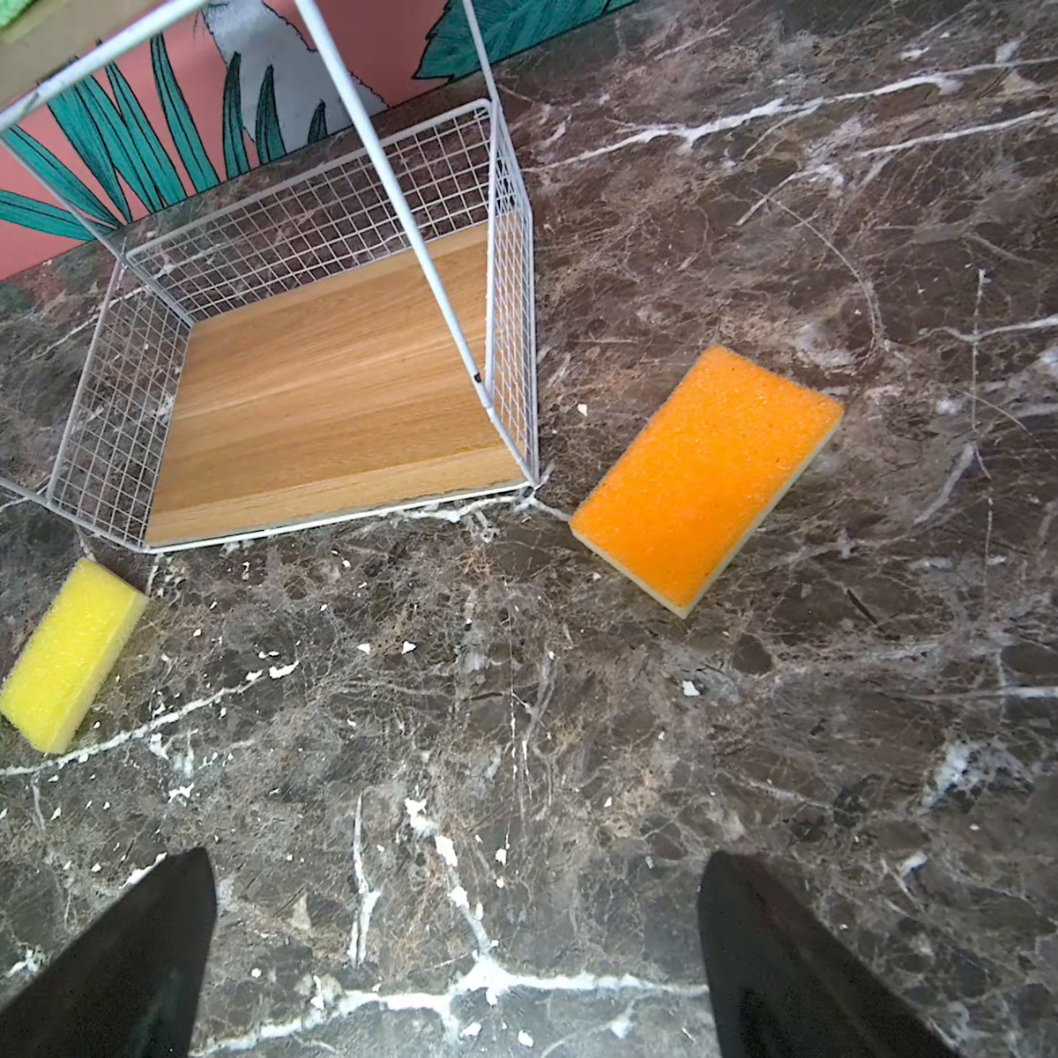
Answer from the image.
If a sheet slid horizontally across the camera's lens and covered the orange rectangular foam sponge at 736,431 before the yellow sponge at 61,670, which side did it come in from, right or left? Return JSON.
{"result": "right"}
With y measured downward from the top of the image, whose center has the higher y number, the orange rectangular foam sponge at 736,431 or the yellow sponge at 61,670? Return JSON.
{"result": "the yellow sponge"}
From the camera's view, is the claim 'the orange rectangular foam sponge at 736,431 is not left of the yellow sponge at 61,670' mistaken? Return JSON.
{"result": "no"}
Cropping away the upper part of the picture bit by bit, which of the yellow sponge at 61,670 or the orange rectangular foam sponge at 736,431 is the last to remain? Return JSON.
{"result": "the yellow sponge"}
